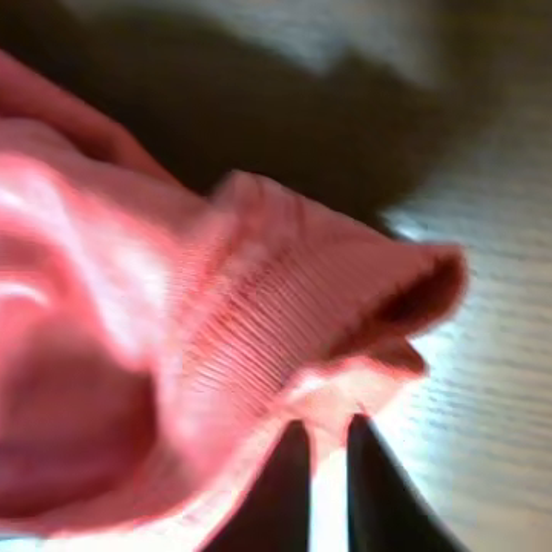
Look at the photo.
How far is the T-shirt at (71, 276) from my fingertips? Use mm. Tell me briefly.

Straight-line range from the fingertips to the T-shirt at (71, 276): 72 mm.

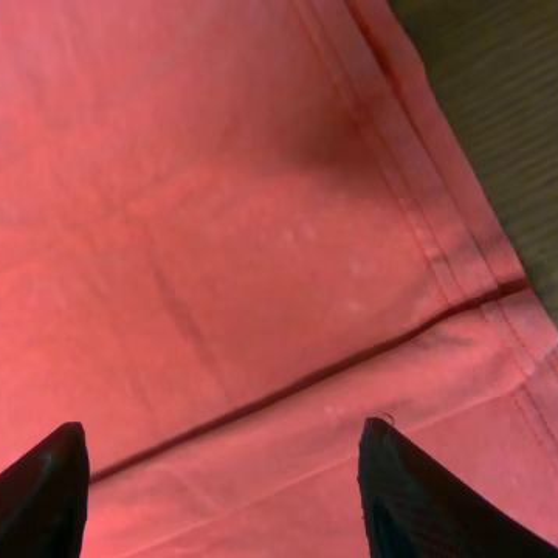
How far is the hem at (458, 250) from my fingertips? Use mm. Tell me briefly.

Straight-line range from the fingertips to the hem at (458, 250): 151 mm.

